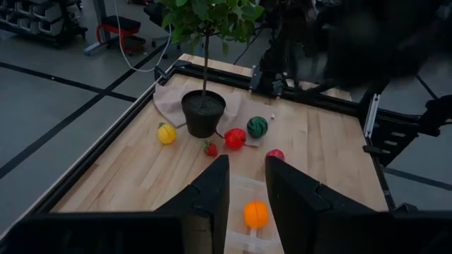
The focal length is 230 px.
left or right: which way must the potted plant be moved to line up with the gripper?
right
Image-space vertical direction needed to move the orange located at (255, 211) onto the potted plant: up or down?
up
Tell me: right or left, which direction moves the gripper away from the orange located at (255, 211)?
left
